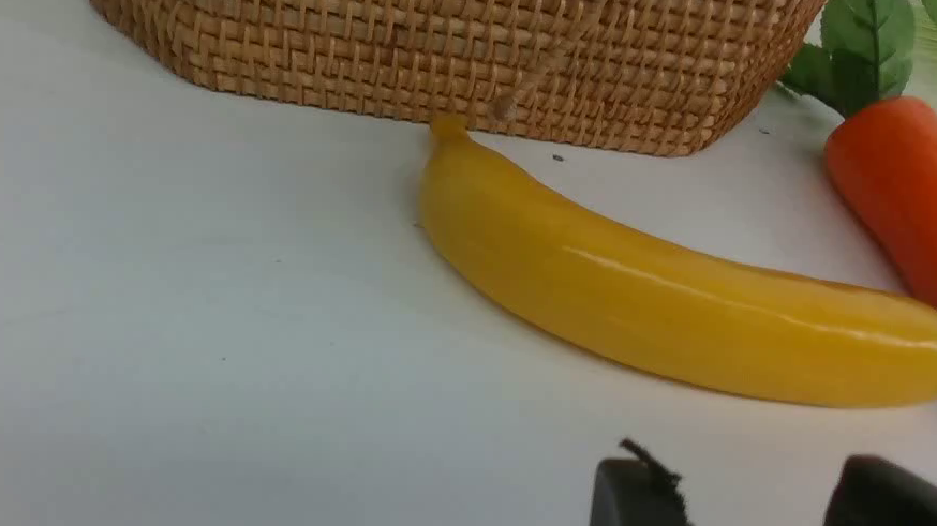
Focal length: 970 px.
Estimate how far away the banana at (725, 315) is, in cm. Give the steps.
Actual size ≈ 16.6 cm
Endpoints: (418, 193), (935, 399)
Size in pixels = sqrt((935 - 418)^2 + (399 - 193)^2) = 557 px
Depth = focal length * actual size / size in pixels = 970 * 16.6 / 557 = 28.9 cm
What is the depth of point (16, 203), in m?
0.271
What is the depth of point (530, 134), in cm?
35.2
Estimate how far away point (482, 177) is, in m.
0.284
